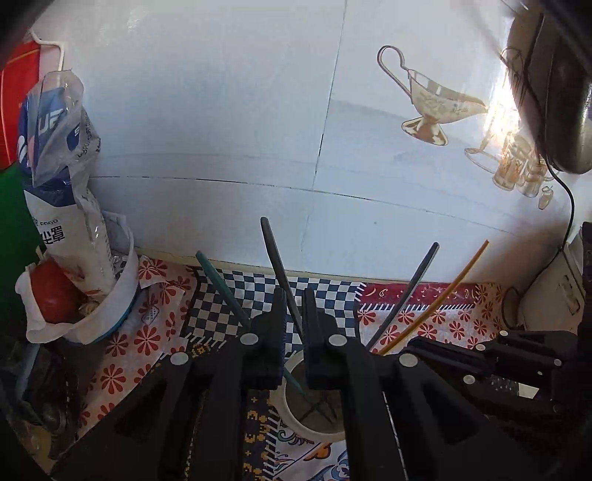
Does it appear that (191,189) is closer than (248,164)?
No

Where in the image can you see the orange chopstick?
(446, 293)

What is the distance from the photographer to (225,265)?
306 mm

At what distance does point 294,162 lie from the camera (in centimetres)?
21.0

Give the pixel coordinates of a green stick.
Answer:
(218, 284)

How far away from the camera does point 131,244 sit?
0.748 ft

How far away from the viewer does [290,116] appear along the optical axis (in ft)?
0.59

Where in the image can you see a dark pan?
[555, 93]

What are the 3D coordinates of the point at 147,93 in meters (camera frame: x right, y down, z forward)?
(-0.148, -0.143, 0.155)

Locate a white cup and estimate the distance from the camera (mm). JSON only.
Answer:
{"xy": [315, 429], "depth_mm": 137}

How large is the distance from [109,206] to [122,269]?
10.2 centimetres

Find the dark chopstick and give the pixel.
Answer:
(278, 259)

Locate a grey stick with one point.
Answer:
(410,288)

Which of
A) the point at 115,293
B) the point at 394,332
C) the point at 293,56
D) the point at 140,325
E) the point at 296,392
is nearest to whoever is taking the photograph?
the point at 293,56

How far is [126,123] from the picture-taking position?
173mm

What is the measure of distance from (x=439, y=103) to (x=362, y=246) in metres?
0.19

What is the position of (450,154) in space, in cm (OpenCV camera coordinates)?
(16.2, -8.8, 18.6)

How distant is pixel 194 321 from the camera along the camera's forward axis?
0.913 ft

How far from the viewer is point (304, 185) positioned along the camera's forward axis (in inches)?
8.94

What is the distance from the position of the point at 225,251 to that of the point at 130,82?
245 millimetres

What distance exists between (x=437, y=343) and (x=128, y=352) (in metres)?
0.32

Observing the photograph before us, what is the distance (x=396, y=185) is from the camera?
0.719ft

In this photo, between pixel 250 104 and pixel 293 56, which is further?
pixel 250 104
